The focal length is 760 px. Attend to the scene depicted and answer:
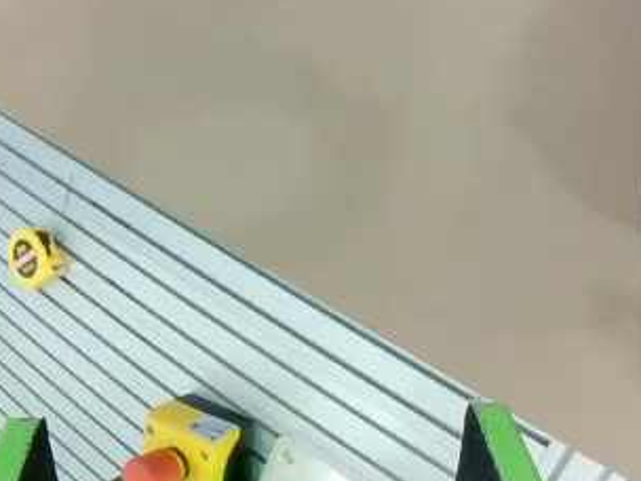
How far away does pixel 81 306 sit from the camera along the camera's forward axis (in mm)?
713

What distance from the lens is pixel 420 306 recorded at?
376 millimetres

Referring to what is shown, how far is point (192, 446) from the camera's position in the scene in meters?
0.586

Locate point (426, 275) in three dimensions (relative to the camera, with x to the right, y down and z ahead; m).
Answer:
(0.052, 0.017, 0.372)

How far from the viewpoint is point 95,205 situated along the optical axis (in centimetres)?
67.8

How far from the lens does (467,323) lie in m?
0.366

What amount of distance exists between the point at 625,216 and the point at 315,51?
0.172 m

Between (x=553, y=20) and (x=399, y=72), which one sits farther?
(x=399, y=72)

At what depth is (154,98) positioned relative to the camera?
1.439 feet

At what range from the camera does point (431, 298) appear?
0.373 metres

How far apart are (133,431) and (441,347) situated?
42.7 centimetres

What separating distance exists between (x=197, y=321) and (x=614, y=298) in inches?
15.41

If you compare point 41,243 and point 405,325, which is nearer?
point 405,325

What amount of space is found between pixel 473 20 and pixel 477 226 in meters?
0.095

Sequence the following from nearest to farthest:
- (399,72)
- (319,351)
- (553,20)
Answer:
(553,20), (399,72), (319,351)

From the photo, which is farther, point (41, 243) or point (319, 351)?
point (41, 243)

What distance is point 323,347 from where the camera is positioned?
0.575 metres

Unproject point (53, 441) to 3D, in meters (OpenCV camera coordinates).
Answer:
(-0.286, 0.222, 0.778)

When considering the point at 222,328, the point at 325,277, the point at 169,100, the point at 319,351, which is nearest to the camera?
the point at 325,277

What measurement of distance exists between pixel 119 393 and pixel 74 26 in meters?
0.376

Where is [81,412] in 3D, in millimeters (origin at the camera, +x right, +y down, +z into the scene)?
(-242, 178, 743)

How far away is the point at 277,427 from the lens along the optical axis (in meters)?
0.609

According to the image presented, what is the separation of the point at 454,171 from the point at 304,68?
95 mm
